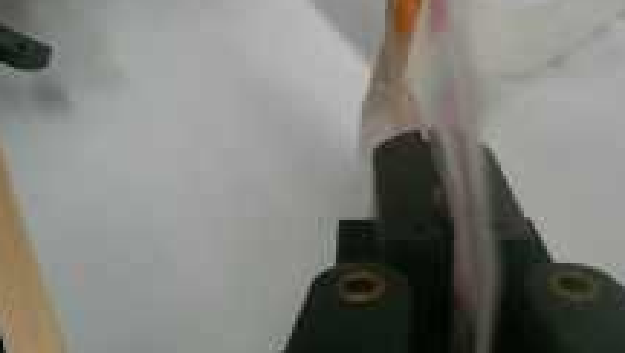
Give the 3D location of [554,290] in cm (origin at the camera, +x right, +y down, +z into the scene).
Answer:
(2.7, 1.3, 6.8)

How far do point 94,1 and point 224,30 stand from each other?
0.08 metres

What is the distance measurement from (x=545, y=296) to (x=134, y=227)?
23.2 cm

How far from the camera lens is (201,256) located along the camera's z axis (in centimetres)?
26.3

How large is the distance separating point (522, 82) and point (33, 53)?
212 mm

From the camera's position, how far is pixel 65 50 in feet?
1.10

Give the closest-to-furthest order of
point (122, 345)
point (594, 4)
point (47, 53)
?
point (594, 4) → point (122, 345) → point (47, 53)

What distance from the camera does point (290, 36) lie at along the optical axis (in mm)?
301

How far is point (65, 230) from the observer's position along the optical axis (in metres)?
0.28

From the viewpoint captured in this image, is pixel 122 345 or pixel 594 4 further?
pixel 122 345

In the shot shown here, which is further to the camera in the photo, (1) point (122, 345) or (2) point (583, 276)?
(1) point (122, 345)

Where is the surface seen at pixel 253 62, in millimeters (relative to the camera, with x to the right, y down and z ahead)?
(-27, -54, 300)

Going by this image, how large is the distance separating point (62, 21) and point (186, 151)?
0.12 meters

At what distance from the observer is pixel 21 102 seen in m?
0.33

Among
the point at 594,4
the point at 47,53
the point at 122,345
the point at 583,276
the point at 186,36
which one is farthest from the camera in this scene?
the point at 186,36

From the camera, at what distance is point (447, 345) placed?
0.08 m

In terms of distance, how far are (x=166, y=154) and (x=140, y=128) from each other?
0.02 metres

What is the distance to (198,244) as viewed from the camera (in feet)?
0.87

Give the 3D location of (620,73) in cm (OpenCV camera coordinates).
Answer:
(12.7, -4.2, 24.7)

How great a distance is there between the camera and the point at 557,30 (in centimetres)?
23.0

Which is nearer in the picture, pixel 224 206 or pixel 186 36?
pixel 224 206

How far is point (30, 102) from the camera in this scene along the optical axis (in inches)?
12.78

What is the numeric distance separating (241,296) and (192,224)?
4.0 centimetres
